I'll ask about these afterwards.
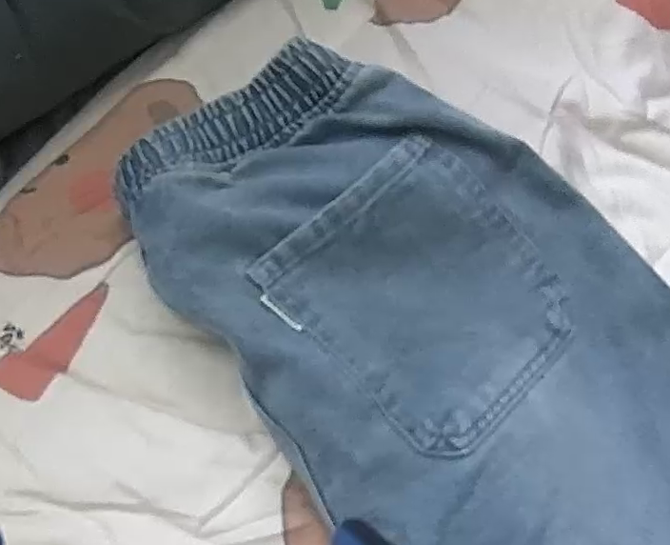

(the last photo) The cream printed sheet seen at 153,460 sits 36.2 cm from the camera.
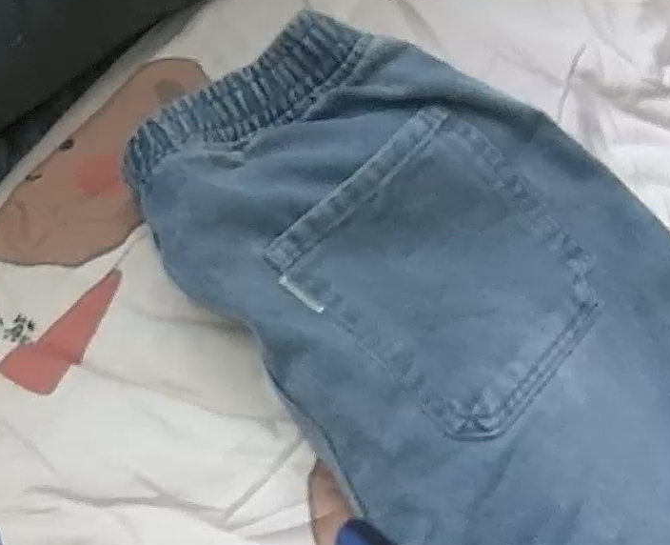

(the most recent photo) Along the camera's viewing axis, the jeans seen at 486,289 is 38.6 cm out.
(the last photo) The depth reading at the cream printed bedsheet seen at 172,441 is 35.5 cm.
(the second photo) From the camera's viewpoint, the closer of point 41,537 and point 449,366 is point 41,537.
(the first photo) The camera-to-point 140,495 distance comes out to 35.0 cm.
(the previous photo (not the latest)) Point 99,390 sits 37.9 cm from the camera.
